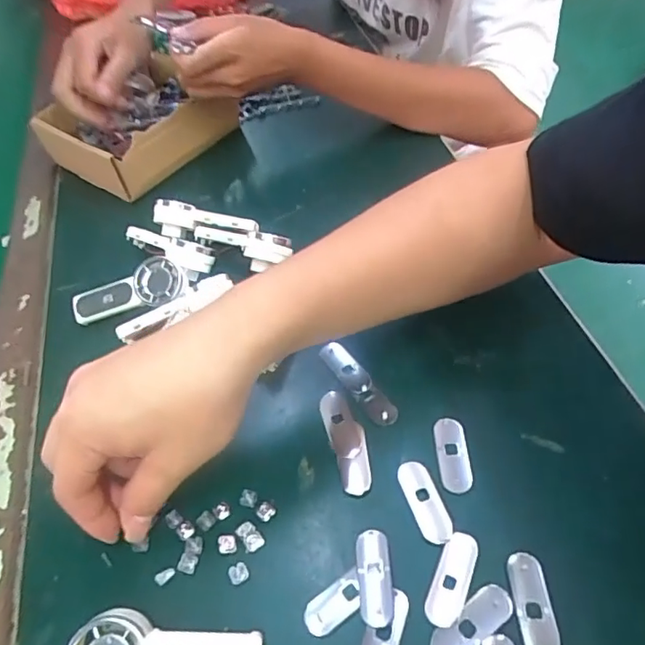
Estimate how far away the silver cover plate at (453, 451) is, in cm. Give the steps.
Edge pixels: (446, 418), (459, 494)
Actual size ≈ 4.9 cm
Apparent size = √((459 − 446)² + (494 − 418)²) = 77 px
Focal length ≈ 550 px
Distance = focal length × actual size ÷ apparent size = 550 × 4.9 ÷ 77 = 35.0 cm
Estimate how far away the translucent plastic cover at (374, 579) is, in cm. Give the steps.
Edge pixels: (370, 529), (379, 628)
Actual size ≈ 5.6 cm
Apparent size = √((379 − 370)² + (628 − 529)²) = 99 px
Distance = focal length × actual size ÷ apparent size = 550 × 5.6 ÷ 99 = 31.1 cm
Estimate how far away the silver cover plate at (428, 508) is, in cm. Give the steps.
Edge pixels: (405, 462), (444, 544)
Actual size ≈ 5.5 cm
Apparent size = √((444 − 405)² + (544 − 462)²) = 91 px
Distance = focal length × actual size ÷ apparent size = 550 × 5.5 ÷ 91 = 33.2 cm
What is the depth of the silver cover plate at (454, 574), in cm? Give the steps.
Edge pixels: (467, 534), (436, 627)
Actual size ≈ 5.4 cm
Apparent size = √((467 − 436)² + (627 − 534)²) = 98 px
Distance = focal length × actual size ÷ apparent size = 550 × 5.4 ÷ 98 = 30.3 cm
